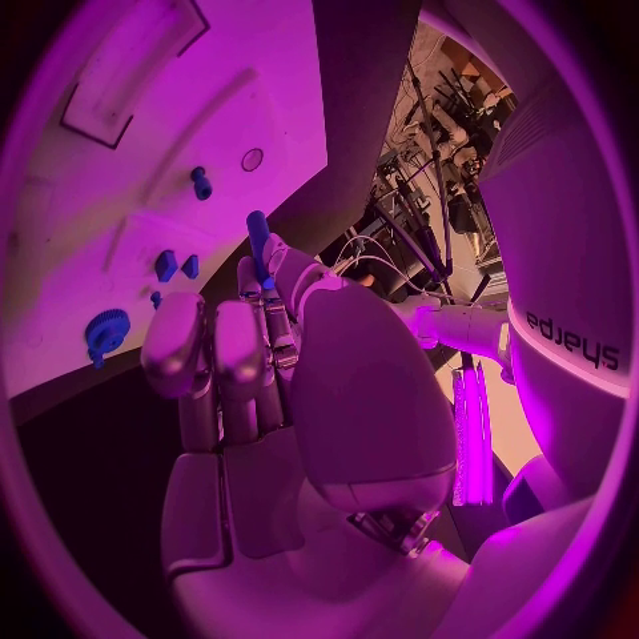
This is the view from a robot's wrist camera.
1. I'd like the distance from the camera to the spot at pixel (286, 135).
Around 14 cm.
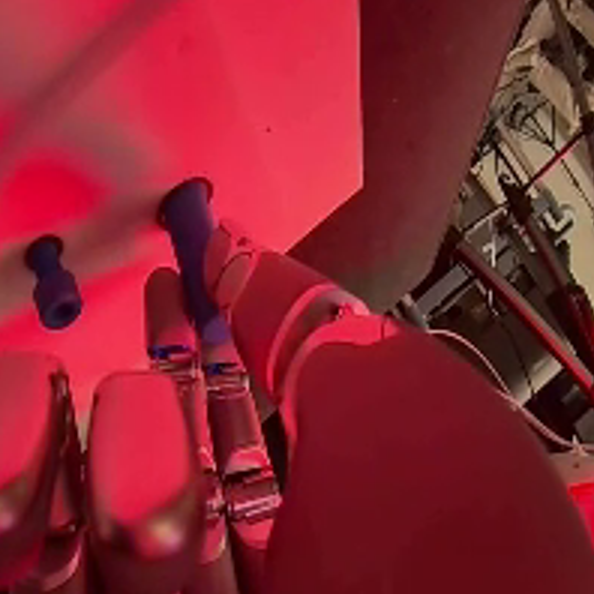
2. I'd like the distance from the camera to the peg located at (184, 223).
Around 13 cm.
